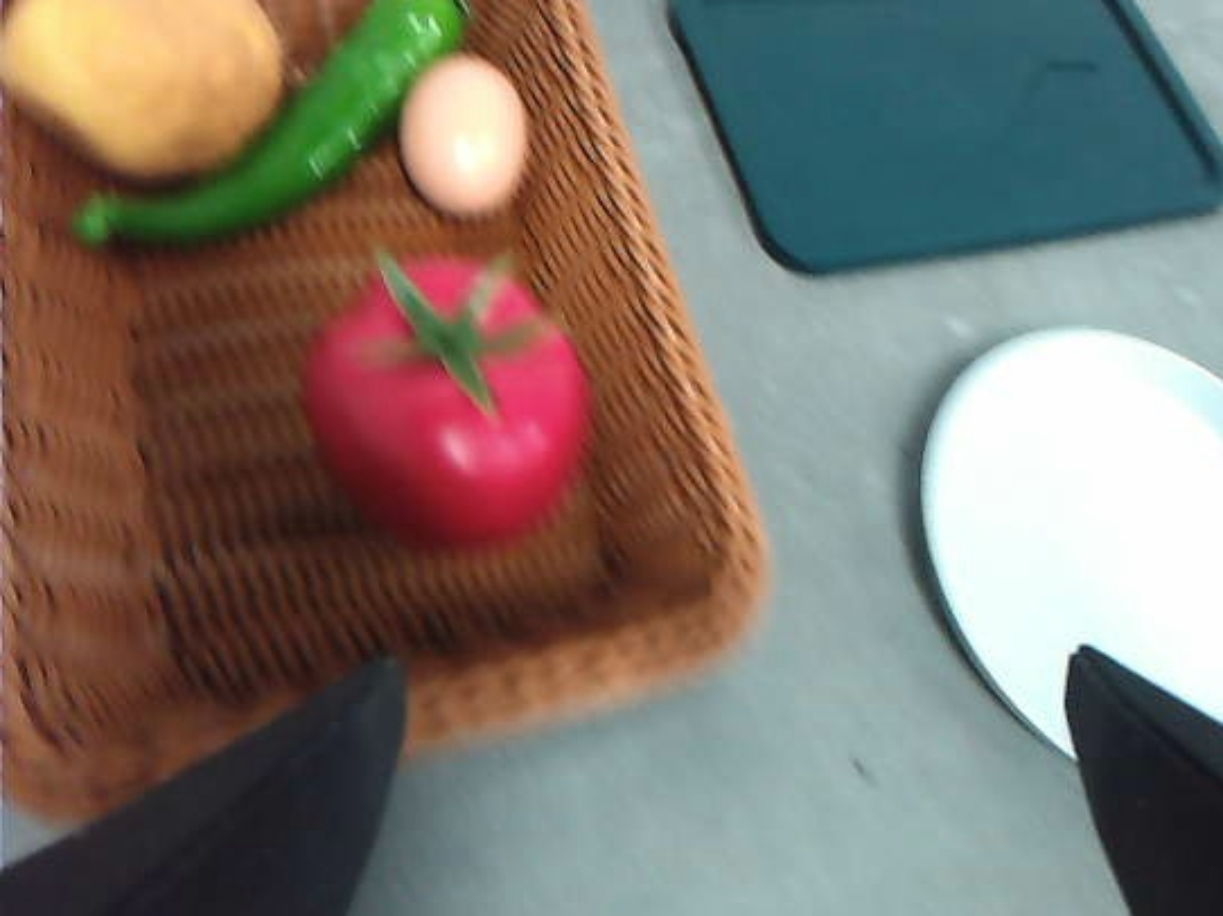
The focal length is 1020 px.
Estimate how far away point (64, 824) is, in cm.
22.8
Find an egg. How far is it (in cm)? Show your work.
Location: (463, 138)
Edges: (463, 53), (463, 217)
Span in the image = 217 − 53 = 164 px
Physical span ≈ 5.8 cm
Depth = focal length × physical span / span in the image = 1020 × 5.8 / 164 = 36.1 cm
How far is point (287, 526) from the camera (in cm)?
31.9
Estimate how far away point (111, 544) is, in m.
0.288
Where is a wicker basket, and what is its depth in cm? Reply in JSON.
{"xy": [680, 436], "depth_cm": 31.6}
